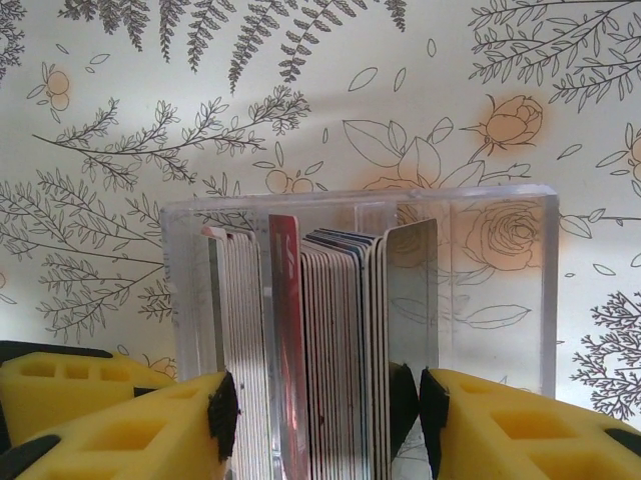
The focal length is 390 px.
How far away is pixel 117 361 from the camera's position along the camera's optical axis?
151 mm

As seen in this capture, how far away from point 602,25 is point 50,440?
0.185 meters

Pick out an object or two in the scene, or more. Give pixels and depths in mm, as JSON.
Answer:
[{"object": "credit cards", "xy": [321, 350], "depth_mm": 89}]

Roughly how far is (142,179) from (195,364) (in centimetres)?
8.1

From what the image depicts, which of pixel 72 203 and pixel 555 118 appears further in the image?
pixel 72 203

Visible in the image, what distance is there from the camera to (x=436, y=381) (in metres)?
0.082

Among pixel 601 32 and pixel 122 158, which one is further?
pixel 122 158

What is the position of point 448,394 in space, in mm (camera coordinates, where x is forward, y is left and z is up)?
(76, -24, -30)

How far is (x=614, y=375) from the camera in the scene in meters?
0.139

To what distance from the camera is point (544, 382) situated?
14.4 centimetres

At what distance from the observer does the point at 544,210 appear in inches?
5.45

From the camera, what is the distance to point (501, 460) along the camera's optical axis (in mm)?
55

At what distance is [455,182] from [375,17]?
0.067m

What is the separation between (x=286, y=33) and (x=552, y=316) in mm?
144

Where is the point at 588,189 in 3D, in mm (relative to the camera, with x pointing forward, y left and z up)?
(135, -93, 18)

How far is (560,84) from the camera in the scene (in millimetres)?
134

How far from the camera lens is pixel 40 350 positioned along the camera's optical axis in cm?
14.0
